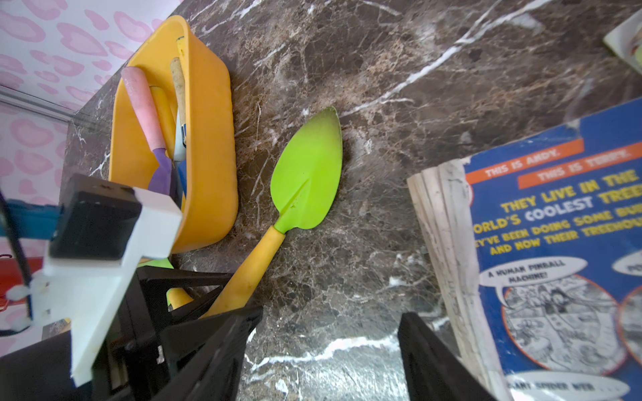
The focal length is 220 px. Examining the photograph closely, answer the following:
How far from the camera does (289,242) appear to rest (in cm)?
21.4

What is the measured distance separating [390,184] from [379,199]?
0.014m

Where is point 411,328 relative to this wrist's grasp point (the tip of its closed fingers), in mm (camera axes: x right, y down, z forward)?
(35, -6, -10)

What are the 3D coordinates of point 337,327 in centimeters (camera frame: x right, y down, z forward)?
(1.6, 9.5, 18.1)

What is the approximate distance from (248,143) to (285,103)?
6.0 centimetres

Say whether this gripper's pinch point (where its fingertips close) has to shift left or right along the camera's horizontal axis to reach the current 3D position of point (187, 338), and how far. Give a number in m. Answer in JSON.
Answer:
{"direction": "left", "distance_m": 0.080}

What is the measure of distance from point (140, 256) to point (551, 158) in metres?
0.208

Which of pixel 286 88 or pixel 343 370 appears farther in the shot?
pixel 286 88

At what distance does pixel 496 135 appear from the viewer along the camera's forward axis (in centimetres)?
14.5

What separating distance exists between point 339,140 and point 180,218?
123mm

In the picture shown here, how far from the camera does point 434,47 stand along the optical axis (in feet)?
0.562

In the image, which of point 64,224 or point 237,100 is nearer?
point 64,224

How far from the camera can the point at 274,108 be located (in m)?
0.245

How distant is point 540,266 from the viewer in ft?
0.345

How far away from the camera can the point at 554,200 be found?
10.6cm

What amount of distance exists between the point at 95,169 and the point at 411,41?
639 mm

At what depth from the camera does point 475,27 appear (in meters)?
0.159

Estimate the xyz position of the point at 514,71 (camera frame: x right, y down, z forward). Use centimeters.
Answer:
(12.7, -7.8, 14.5)

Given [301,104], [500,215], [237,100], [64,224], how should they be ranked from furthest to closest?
[237,100]
[301,104]
[500,215]
[64,224]

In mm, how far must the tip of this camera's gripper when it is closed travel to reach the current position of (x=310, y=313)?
107

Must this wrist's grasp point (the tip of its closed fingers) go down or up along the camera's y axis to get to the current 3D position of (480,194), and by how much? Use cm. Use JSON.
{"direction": "up", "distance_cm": 5.4}

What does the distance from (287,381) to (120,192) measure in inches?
7.42

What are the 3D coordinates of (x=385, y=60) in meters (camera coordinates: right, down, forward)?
(0.056, -0.111, 0.190)

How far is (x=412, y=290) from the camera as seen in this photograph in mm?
158

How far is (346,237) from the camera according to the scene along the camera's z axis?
0.187 meters

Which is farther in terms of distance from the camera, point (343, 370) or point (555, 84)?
point (343, 370)

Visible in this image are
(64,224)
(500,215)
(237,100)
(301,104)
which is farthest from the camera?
(237,100)
